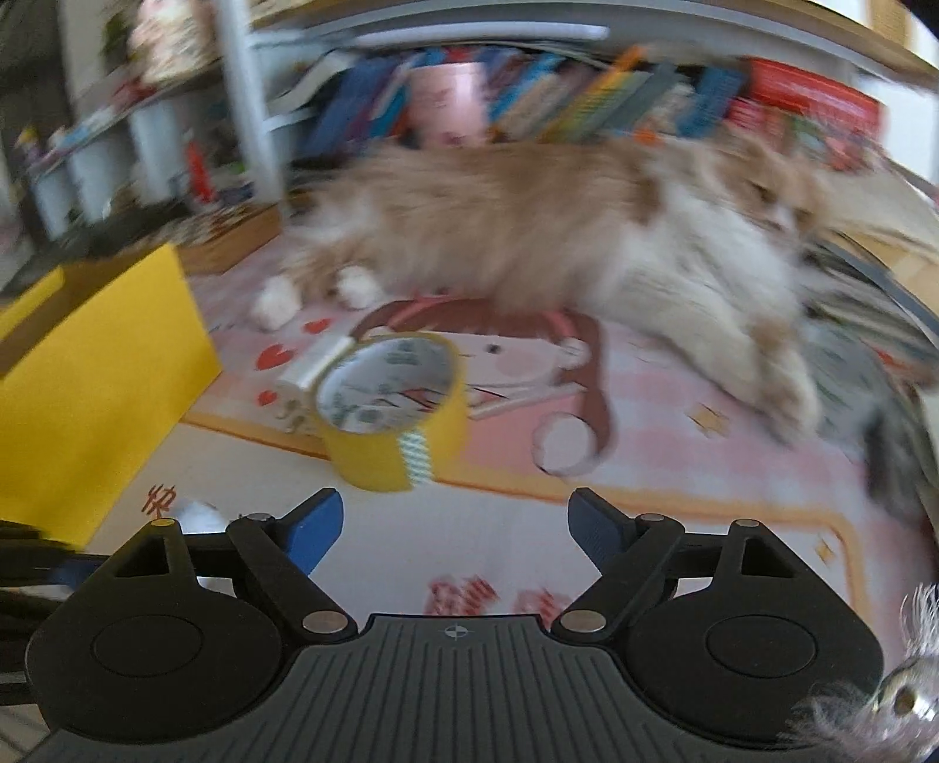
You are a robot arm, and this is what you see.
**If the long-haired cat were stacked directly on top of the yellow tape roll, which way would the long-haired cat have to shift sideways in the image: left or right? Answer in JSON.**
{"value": "left"}

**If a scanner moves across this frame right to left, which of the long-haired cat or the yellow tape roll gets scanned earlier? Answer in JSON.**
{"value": "the long-haired cat"}

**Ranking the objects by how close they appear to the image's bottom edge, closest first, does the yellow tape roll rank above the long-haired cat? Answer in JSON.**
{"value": "yes"}

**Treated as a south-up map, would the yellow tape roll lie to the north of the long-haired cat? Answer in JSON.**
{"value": "yes"}

